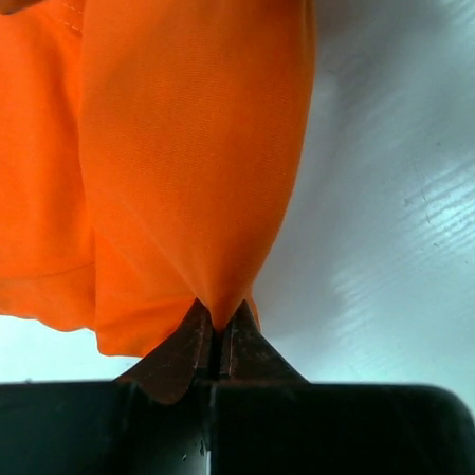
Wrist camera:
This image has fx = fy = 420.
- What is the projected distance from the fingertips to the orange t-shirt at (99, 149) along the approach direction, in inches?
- 1.2 inches.
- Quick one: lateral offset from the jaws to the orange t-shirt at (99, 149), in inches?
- Left: 1.6 inches.
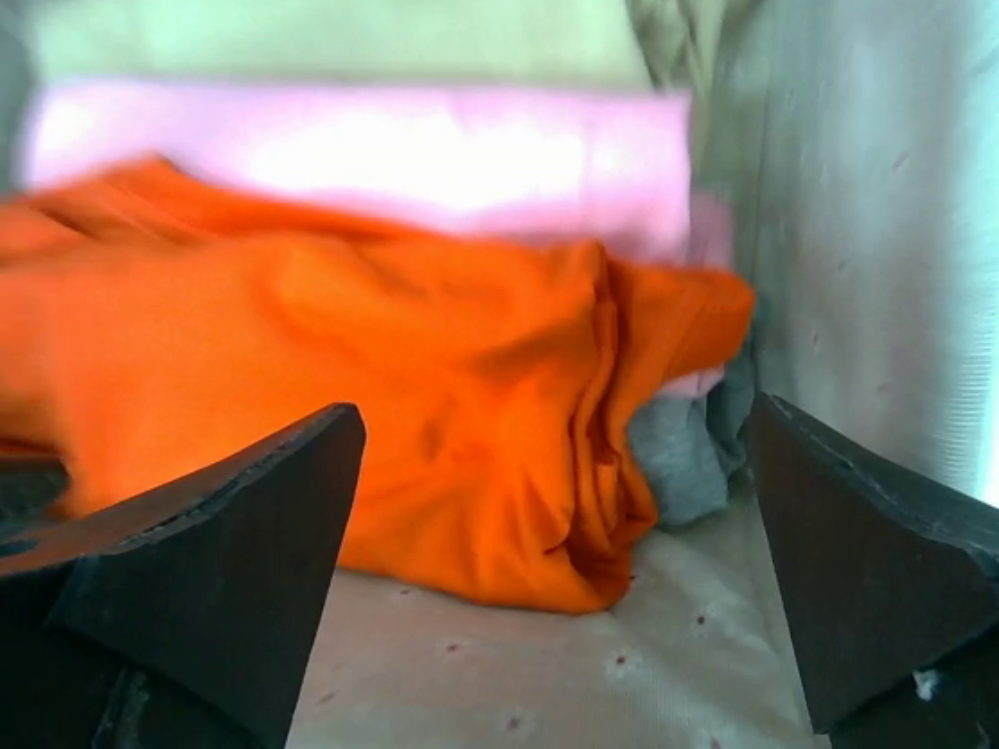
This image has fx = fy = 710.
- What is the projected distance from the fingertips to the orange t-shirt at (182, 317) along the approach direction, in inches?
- 2.0 inches.
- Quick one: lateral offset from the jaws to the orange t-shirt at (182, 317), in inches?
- Left: 4.3 inches.
